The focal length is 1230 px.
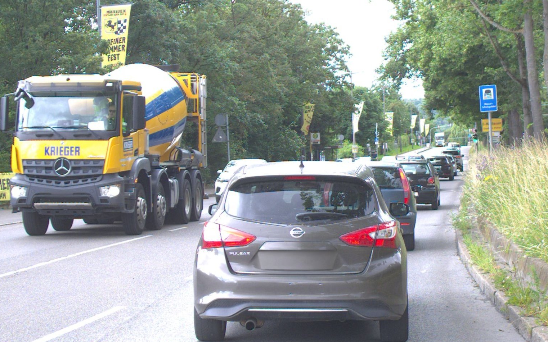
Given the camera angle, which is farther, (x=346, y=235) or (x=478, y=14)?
(x=478, y=14)

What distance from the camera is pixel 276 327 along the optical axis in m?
9.48

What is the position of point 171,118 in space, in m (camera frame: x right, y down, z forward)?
(-2.32, -1.19, 27.90)

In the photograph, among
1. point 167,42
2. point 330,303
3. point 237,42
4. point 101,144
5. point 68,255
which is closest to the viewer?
point 330,303

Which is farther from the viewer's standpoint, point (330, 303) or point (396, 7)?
point (396, 7)

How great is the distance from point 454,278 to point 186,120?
13.7 m

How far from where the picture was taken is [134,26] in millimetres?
47960

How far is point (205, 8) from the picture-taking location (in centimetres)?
7251

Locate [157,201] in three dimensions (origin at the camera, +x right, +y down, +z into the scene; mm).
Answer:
(-2408, 632, 25466)

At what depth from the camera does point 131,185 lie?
24247 mm

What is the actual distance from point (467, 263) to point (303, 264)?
8.95 m

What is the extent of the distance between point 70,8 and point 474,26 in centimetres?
1456

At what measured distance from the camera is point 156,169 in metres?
25.2

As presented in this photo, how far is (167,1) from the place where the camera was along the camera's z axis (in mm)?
55356

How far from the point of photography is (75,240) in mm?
23461

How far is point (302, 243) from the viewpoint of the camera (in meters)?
9.46

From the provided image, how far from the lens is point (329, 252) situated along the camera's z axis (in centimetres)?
944

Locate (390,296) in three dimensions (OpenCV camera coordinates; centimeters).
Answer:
(89, 95, 948)

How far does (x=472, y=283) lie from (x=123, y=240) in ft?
31.3

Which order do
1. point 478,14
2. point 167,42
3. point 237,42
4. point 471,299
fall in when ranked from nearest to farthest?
point 471,299, point 478,14, point 167,42, point 237,42

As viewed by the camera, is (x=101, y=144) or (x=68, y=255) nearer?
(x=68, y=255)

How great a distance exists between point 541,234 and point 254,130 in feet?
193

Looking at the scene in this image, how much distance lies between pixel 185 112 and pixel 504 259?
14.0 metres
